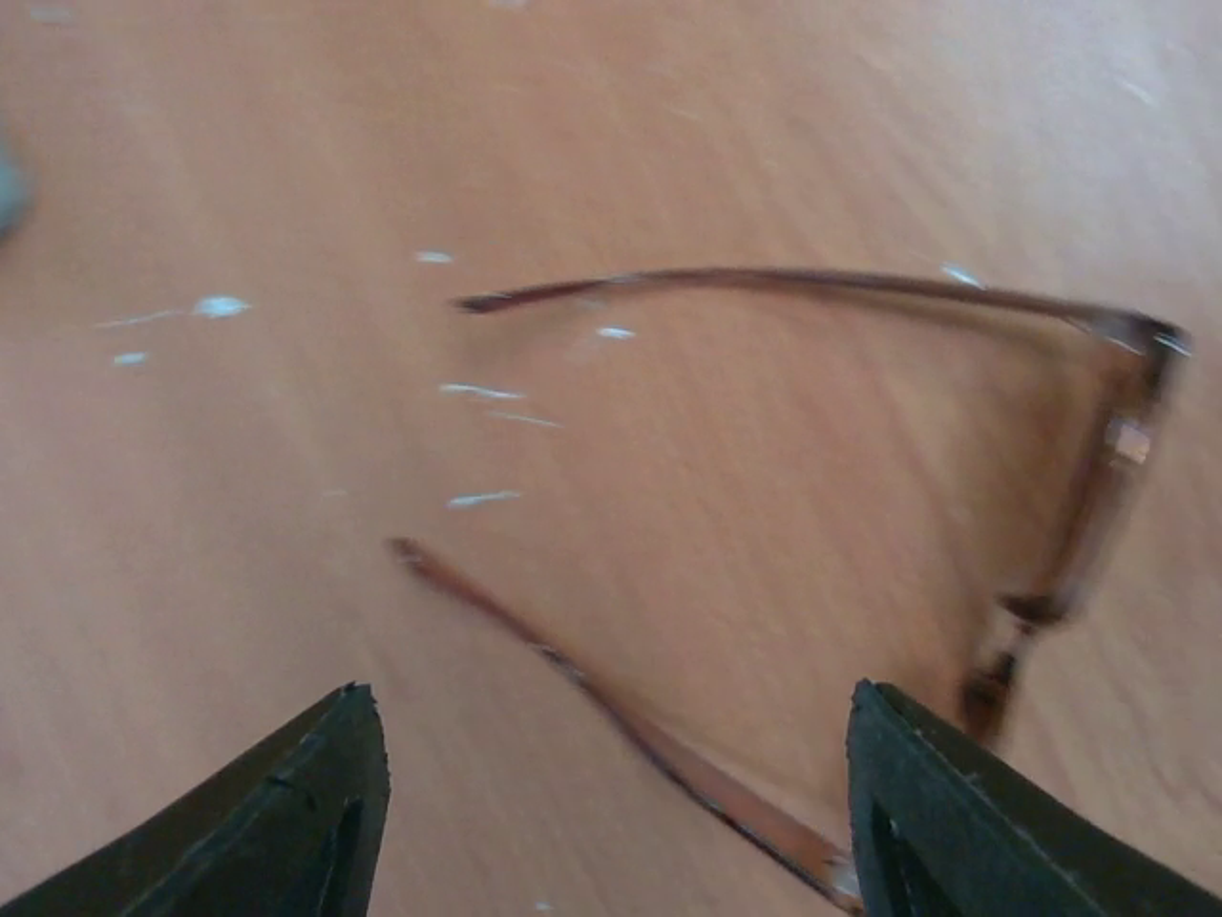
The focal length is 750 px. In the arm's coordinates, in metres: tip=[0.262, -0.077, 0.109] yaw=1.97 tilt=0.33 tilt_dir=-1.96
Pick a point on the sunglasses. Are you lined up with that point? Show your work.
Sunglasses: pixel (764, 283)
Spot straight below the gripper: (710, 517)
Gap right in the picture ≈ 0.012 m
Gap up in the picture ≈ 0.059 m
Picture right, in the arm's axes = (cos(yaw), sin(yaw)) = (cos(1.97), sin(1.97)) = (-0.389, 0.921)
Picture up, in the arm's axes = (-sin(yaw), cos(yaw)) = (-0.921, -0.389)
Move = gap right × picture right + gap up × picture up = 0.012 × (-0.389, 0.921) + 0.059 × (-0.921, -0.389) = (-0.059, -0.012) m
Target = tip + move = (0.262, -0.077) + (-0.059, -0.012) = (0.203, -0.089) m
Distance to move = √((-0.059)² + (-0.012)²) = 0.060 m
Lined up (within 0.02 m)? 0.060 ≥ 0.02, so no
